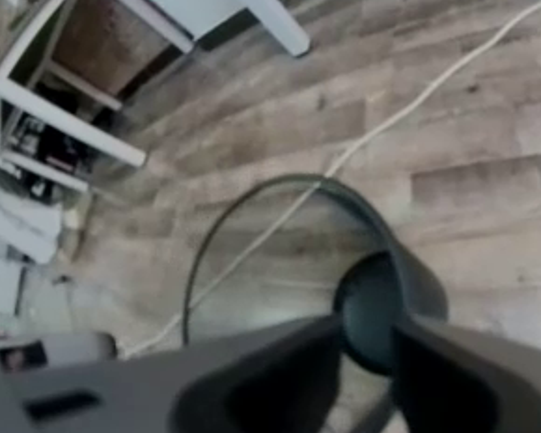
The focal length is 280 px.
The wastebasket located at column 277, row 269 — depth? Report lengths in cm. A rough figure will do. Its depth is about 58 centimetres.
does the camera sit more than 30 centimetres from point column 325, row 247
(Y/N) Y
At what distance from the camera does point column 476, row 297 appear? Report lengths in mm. The depth is 313 millimetres.
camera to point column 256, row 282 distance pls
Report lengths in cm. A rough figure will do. Roughly 61 centimetres from the viewpoint.
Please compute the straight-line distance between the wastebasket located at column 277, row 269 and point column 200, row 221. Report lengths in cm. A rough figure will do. Straight line: 34 centimetres.
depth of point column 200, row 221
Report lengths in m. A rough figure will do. Somewhere near 0.83 metres.
